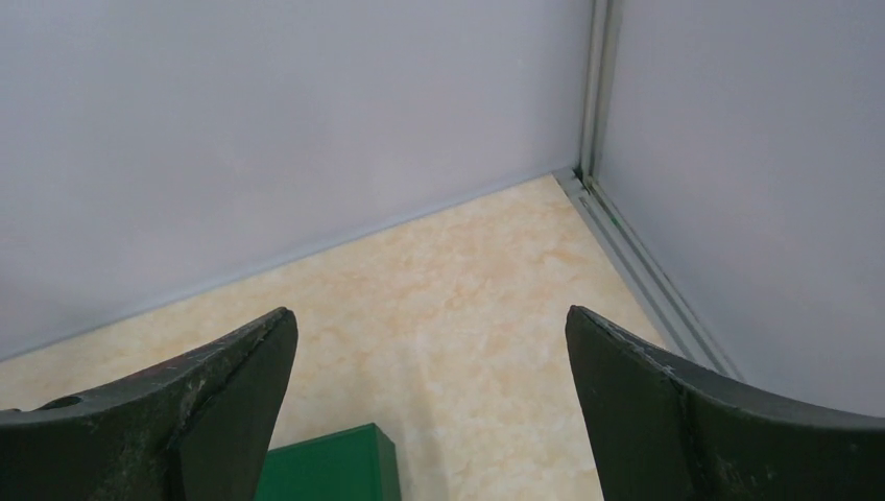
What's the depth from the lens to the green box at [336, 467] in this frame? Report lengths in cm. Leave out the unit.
46.0
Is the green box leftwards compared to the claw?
Yes
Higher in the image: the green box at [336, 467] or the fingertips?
The fingertips
